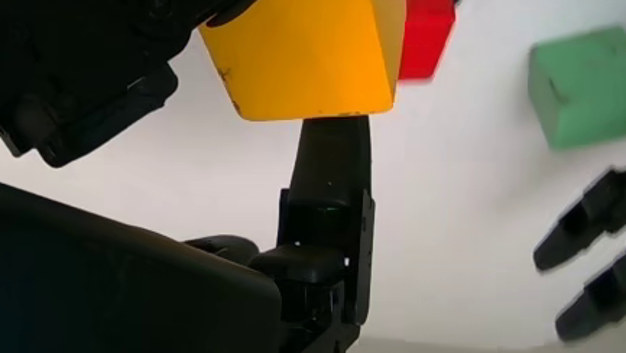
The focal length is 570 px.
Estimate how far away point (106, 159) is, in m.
0.425
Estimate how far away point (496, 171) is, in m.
0.446
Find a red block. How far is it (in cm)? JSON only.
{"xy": [430, 6], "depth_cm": 24.8}
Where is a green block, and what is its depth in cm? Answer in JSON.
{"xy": [590, 86], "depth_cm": 30.3}
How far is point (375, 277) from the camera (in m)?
0.634
